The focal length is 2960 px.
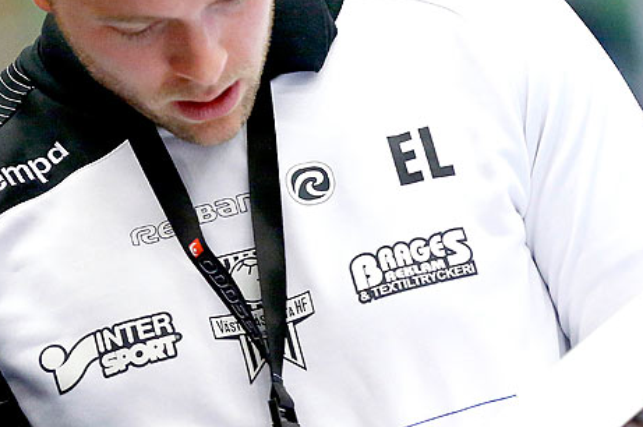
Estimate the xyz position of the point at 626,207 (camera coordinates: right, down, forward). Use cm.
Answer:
(37, -1, 357)

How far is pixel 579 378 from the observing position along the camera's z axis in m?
3.01

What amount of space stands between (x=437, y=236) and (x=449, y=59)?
278 millimetres

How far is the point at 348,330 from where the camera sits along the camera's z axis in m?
3.53

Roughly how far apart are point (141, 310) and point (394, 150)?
388 millimetres

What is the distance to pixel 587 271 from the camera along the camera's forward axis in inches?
141

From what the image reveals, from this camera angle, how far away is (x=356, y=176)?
3685 mm

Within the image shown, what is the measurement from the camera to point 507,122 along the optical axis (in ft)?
12.1

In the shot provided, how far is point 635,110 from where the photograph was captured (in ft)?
12.3

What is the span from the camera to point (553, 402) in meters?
2.97

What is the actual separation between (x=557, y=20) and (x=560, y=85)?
11 cm

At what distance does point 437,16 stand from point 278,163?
30 cm

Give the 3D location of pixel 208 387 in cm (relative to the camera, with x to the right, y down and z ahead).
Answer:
(-13, 21, 350)

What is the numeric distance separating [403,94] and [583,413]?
102 centimetres

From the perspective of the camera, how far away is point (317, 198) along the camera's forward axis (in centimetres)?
367

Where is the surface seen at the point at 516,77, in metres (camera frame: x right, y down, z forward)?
(0.24, -0.17, 3.71)

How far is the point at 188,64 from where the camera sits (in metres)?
3.55

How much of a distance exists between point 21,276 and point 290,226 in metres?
0.34
